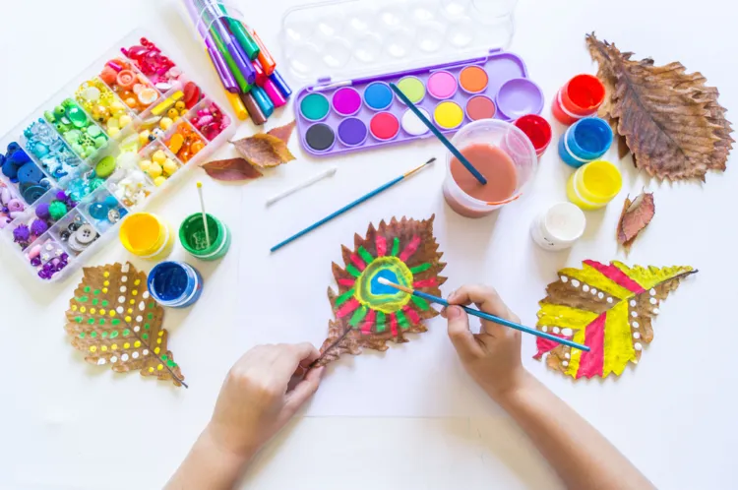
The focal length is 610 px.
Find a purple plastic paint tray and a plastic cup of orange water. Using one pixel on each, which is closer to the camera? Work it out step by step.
Purple plastic paint tray: pixel (424, 88), depth ≈ 52.5 cm
Plastic cup of orange water: pixel (492, 163), depth ≈ 47.1 cm
Comparison: 47.1 < 52.5
Closer: plastic cup of orange water
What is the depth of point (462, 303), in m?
0.45
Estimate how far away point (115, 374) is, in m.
0.48
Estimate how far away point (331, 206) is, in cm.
50.8
